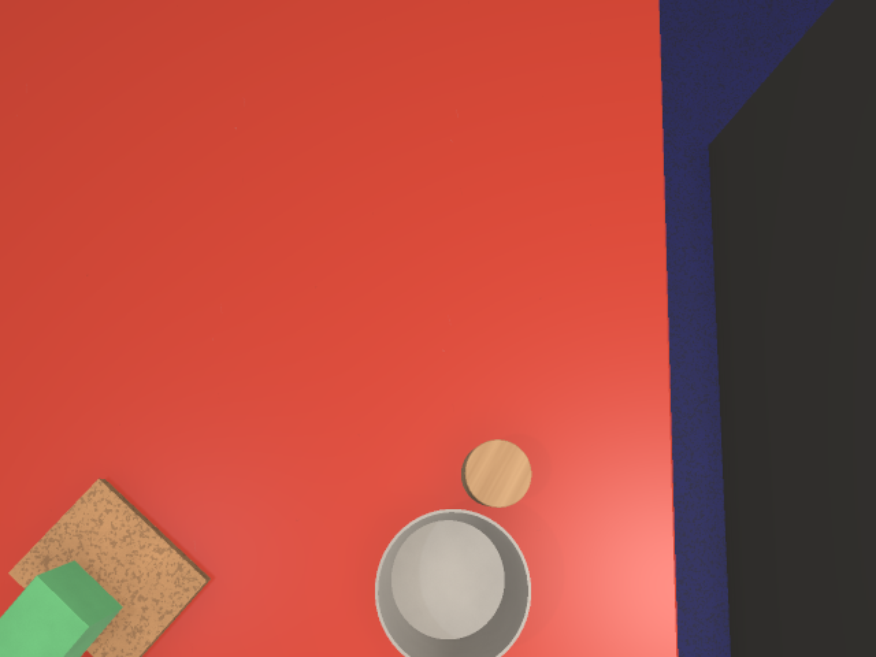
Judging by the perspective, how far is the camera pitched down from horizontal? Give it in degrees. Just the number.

77

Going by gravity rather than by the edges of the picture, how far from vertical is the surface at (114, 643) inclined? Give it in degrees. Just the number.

90

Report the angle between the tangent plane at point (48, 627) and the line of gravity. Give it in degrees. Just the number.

80

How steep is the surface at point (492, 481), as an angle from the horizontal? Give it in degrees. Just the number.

0

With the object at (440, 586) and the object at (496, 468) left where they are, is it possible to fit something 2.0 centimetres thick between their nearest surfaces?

nope

